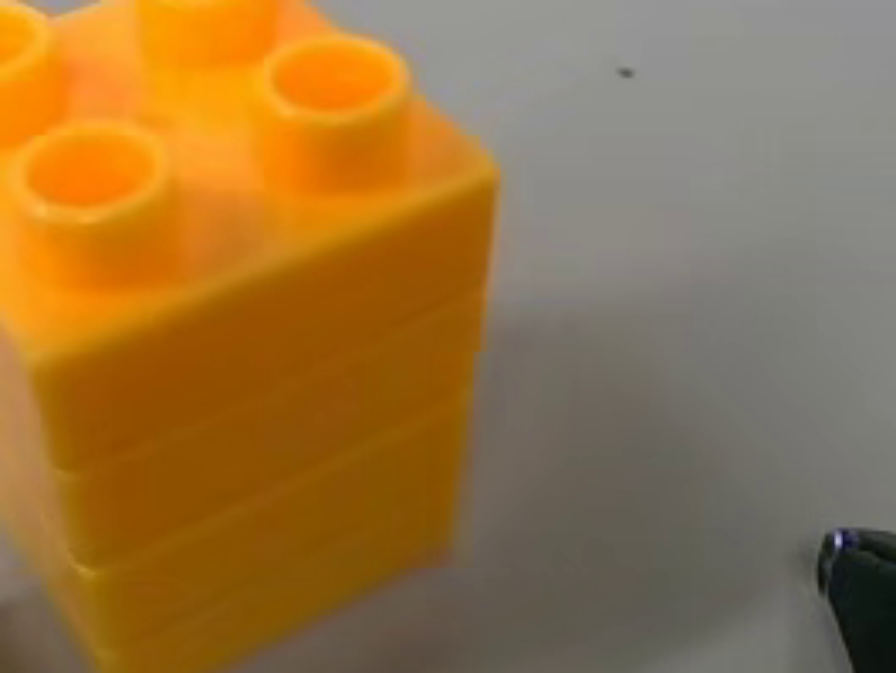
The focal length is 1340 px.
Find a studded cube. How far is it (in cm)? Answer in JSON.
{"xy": [180, 312], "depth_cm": 7.7}
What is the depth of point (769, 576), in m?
0.107
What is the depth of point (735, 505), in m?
0.111
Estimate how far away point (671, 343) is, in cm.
12.3
